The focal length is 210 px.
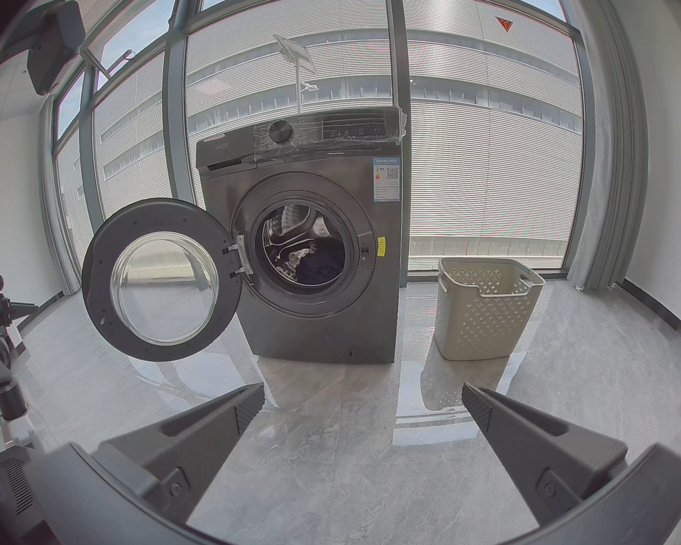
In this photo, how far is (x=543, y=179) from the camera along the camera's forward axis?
997 mm

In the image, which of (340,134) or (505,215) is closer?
(340,134)

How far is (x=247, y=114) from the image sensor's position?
3.634 feet

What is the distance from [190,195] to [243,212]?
115.7 centimetres

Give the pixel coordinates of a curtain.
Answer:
[612,144]

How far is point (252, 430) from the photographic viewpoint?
1.819 ft

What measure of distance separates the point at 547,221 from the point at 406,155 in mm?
1203

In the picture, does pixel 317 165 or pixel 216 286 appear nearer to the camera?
pixel 317 165

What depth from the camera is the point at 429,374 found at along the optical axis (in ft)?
2.297

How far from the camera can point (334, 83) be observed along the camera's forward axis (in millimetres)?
990

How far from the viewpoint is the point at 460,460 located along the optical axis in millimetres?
400

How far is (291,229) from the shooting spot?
63.1 cm

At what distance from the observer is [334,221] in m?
0.561

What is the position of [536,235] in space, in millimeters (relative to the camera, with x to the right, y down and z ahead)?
(1433, -289, 1176)

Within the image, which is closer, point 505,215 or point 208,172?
point 208,172

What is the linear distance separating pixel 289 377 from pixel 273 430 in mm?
222

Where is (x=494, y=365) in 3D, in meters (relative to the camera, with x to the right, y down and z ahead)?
(0.606, 0.370, 0.666)

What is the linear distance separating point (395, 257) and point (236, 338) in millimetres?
870
